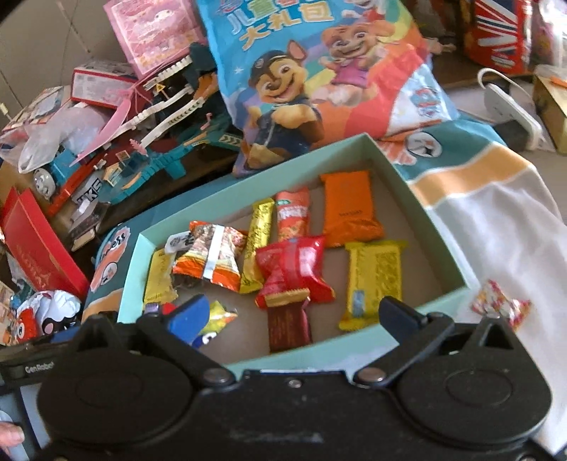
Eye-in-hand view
Quick one: the surface at (231, 49) nearer the lens than the surface at (488, 195)? Answer: no
Depth reading at the surface at (218, 197)? No need to be exact. Answer: around 14 inches
Distance of the surface at (366, 353) from the lens? No need to be exact. Answer: around 9 inches
Nearer to camera: the surface at (175, 270), or the surface at (426, 238)? Answer: the surface at (426, 238)
Could you tell me how far apart the surface at (426, 238) and the surface at (488, 195) really are? No need to be exact. Answer: around 5 inches
How long would a straight line from the surface at (366, 353) to the surface at (175, 270) be? No need to be exact. Answer: around 9 inches
What depth does the camera see the surface at (291, 352) at? No need to be exact. Answer: around 7 inches
